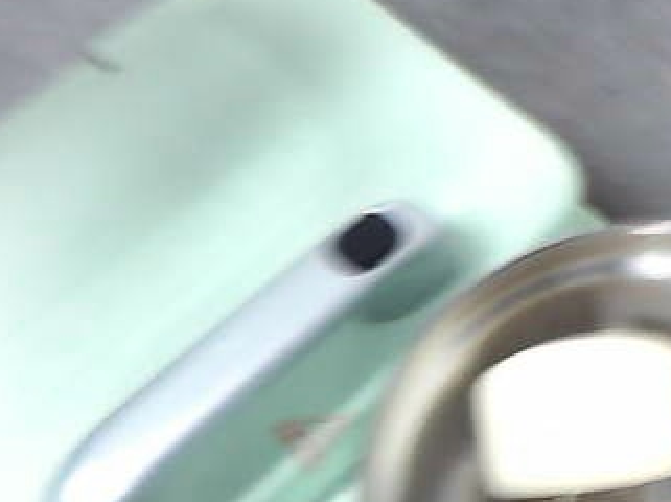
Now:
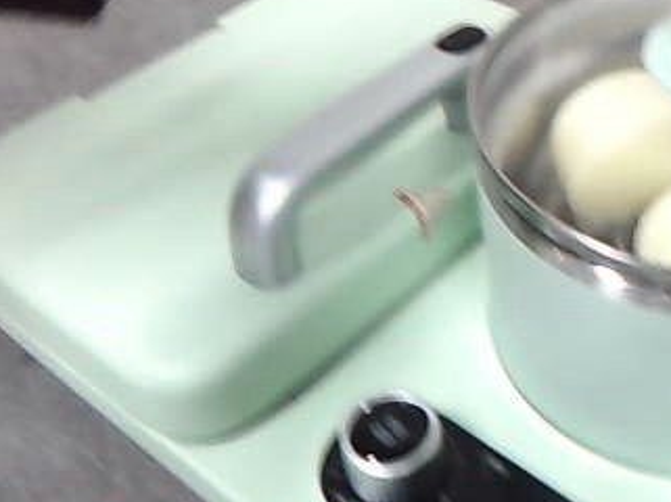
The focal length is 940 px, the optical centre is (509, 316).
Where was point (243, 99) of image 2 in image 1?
[112, 219]
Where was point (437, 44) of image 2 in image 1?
[338, 245]
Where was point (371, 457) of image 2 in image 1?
out of view
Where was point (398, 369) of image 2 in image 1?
out of view
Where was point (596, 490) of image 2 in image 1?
out of view
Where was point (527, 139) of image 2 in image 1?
[435, 423]
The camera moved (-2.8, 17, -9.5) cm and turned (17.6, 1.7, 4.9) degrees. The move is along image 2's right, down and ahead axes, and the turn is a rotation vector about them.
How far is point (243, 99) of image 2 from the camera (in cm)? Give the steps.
In image 1: (112, 219)
Lens distortion: small
Without the rotation = (112, 219) rotated by (-17.6, -1.7, -4.9) degrees = (75, 548)
Disparity in y = 548 − 99 = 449 px
Pixels from centre = 548 − 316 = 232 px
Depth = (focal length × move down − pixels from centre × move ahead) ÷ disparity = (940 × 17 − 232 × (-9.5)) ÷ 449 = (15980 − (-2204)) ÷ 449 = 18184 ÷ 449 = 40.5 cm
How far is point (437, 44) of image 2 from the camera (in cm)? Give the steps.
In image 1: (338, 245)
Lens distortion: small
Without the rotation = (338, 245) rotated by (-17.6, -1.7, -4.9) degrees = (311, 555)
Disparity in y = 555 − 44 = 511 px
Pixels from centre = 555 − 316 = 239 px
Depth = (focal length × move down − pixels from centre × move ahead) ÷ disparity = (940 × 17 − 239 × (-9.5)) ÷ 511 = (15980 − (-2270.5)) ÷ 511 = 18250.5 ÷ 511 = 35.7 cm
